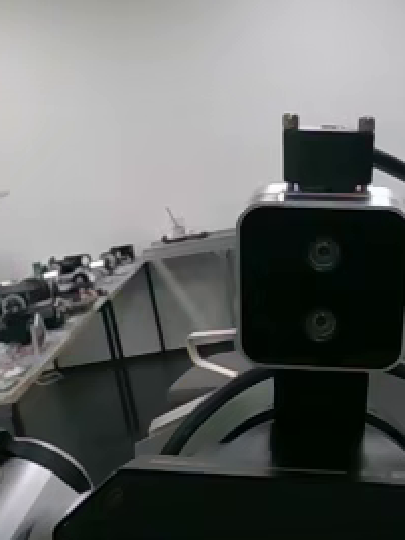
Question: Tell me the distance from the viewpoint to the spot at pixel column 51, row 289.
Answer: Approx. 364.2 cm.

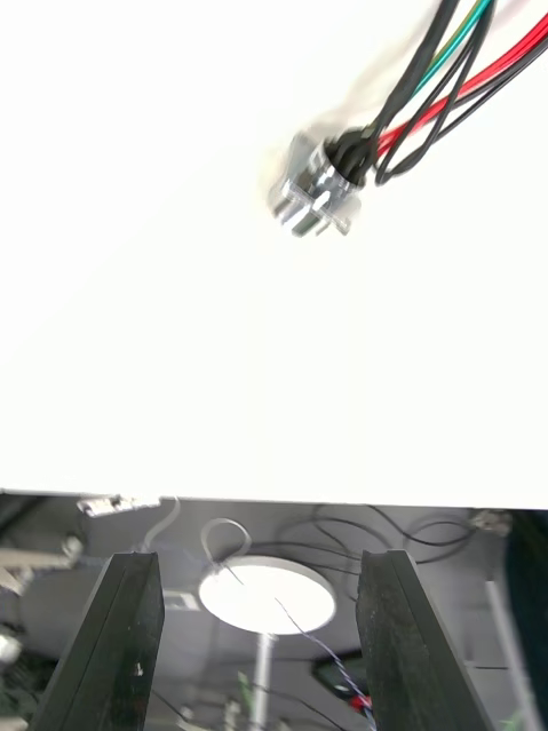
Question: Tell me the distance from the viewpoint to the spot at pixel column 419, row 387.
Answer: Approx. 22.6 cm.

